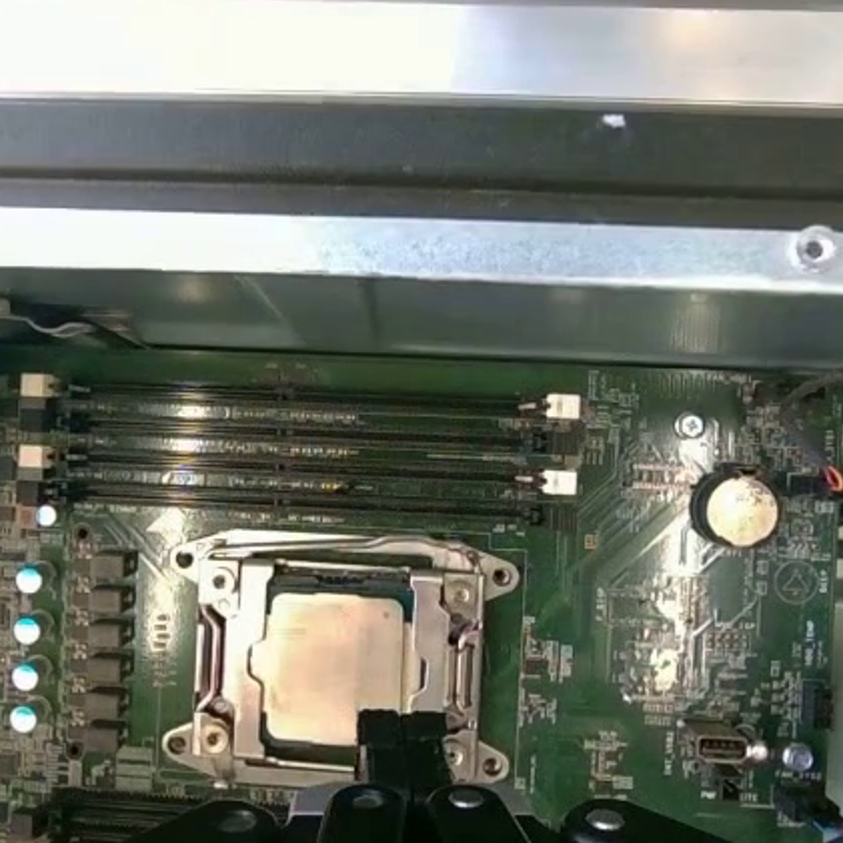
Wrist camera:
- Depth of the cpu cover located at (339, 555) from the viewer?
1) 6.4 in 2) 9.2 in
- 2
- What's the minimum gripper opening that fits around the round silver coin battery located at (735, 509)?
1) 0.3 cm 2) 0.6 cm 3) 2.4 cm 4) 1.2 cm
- 3
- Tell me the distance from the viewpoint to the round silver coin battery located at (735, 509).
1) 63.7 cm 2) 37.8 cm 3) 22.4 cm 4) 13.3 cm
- 3
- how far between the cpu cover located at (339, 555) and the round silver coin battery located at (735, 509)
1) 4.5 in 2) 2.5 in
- 1
